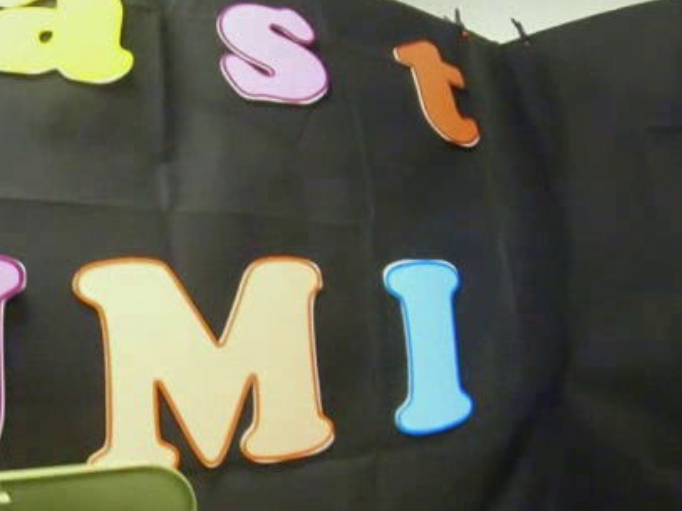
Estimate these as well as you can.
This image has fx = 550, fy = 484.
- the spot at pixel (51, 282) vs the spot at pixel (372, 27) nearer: the spot at pixel (51, 282)
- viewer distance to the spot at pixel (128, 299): 562 millimetres
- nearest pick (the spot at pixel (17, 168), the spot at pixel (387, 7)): the spot at pixel (17, 168)
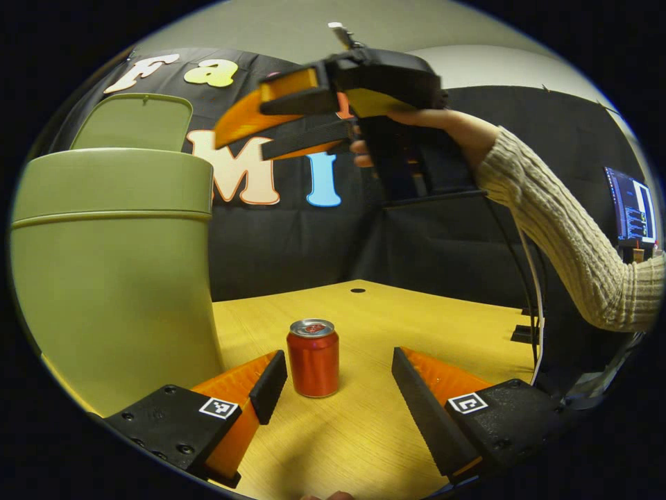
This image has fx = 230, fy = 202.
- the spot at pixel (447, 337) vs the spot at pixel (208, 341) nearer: the spot at pixel (208, 341)
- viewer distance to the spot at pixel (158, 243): 100 millimetres
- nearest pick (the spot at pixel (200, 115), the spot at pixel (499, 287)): the spot at pixel (200, 115)
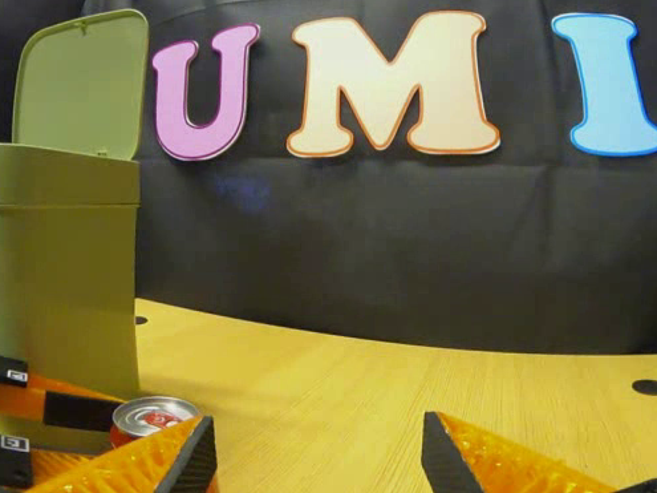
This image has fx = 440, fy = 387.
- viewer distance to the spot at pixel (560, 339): 615 millimetres
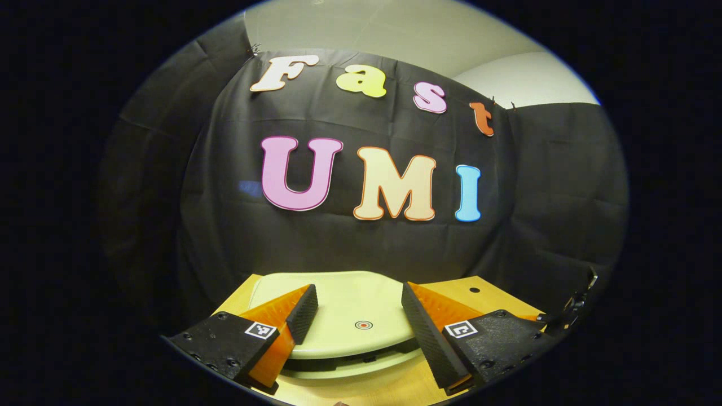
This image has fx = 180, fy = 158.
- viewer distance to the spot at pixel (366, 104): 600 millimetres
